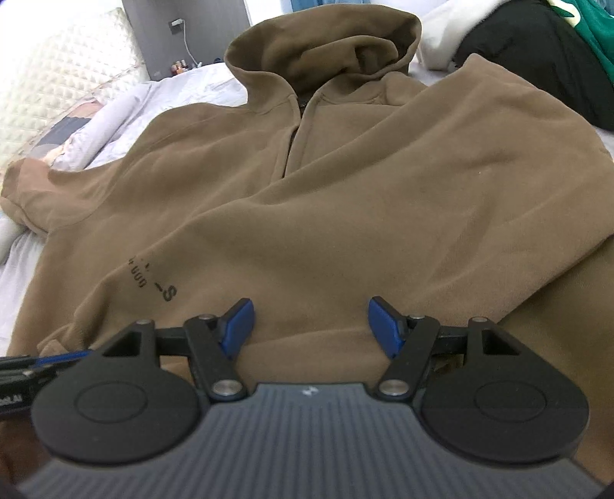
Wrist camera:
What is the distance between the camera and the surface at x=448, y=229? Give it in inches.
Looks like 6.6 in.

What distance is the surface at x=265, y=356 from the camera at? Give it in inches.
I'd say 5.2 in.

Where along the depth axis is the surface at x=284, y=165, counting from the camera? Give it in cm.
Approximately 25.5 cm.

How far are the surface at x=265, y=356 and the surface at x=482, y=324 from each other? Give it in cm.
Straight line: 10.0 cm.

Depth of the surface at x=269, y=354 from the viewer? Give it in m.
0.131 m or so.

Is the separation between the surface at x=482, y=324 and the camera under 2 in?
no

